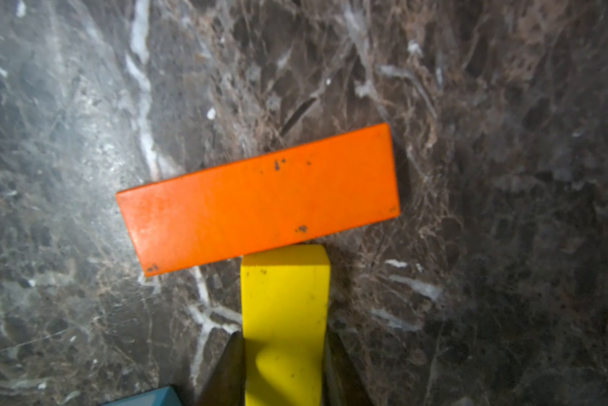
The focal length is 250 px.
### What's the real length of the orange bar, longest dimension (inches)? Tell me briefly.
It's 3.4 in long.

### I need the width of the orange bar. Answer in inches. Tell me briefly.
Close to 1.1 in.

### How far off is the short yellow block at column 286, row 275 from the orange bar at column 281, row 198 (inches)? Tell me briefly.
They're about 0.9 in apart.

